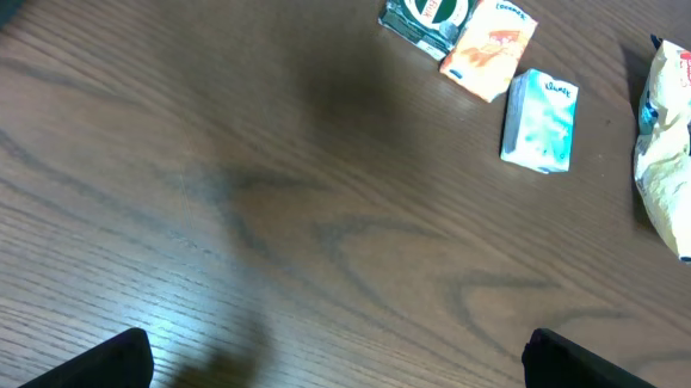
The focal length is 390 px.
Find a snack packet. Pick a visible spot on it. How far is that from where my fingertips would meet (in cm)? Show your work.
Where the fingertips would meet: at (330, 353), depth ≈ 9.5 cm
Snack packet: at (537, 142), depth ≈ 30.7 cm
Forward = object depth − fingertip depth = 30.7 − 9.5 = 21.2 cm
Right of the fingertips ≈ 16.3 cm
Down from the fingertips ≈ -9.2 cm
Total distance = √(forward² + right² + down²) = √(21.2² + 16.3² + (-9.2)²) = 28.3 cm
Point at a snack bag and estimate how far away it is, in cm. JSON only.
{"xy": [481, 61], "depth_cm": 30.1}
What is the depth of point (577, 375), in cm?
7.4
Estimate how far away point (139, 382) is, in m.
0.092
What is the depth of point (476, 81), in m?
0.307
